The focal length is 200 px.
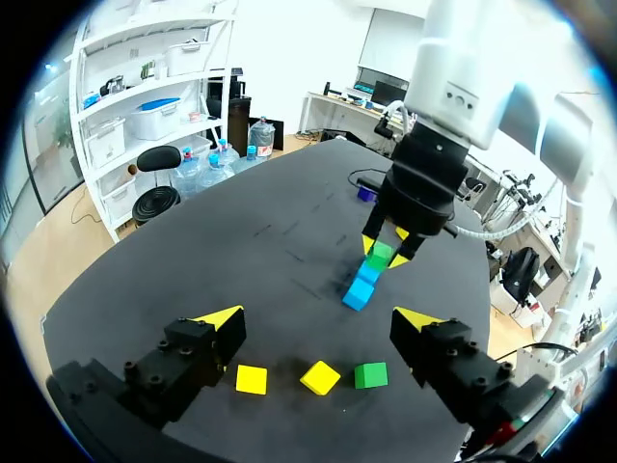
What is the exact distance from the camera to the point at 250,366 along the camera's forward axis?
0.193m

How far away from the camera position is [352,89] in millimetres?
2610

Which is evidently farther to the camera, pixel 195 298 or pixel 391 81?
pixel 391 81

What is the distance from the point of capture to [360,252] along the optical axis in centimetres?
35.9

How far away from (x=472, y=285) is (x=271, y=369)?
0.447 meters

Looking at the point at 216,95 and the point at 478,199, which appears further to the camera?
the point at 478,199

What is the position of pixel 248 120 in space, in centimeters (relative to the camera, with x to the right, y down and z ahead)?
(-67.4, -112.0, 165.8)

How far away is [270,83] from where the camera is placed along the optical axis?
5.924ft

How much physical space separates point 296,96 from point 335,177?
95.70 inches

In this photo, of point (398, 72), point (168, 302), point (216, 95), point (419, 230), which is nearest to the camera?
point (419, 230)

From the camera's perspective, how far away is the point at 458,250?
0.437m

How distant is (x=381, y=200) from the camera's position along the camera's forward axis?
7.33 inches

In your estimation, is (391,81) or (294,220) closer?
(294,220)

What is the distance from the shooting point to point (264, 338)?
22.3 centimetres

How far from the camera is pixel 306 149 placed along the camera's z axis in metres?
0.637

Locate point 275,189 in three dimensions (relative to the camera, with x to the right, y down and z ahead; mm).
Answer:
(-95, -103, 438)

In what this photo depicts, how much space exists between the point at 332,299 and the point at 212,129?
178.0cm

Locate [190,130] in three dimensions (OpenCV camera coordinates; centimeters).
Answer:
(-91.3, -75.2, 110.2)

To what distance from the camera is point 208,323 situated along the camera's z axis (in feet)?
0.243

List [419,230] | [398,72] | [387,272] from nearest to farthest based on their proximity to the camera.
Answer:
[419,230] → [387,272] → [398,72]

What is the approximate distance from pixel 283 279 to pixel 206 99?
196.9cm

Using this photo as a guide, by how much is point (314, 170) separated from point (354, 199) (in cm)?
14.8

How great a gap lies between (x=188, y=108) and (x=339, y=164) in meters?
1.678
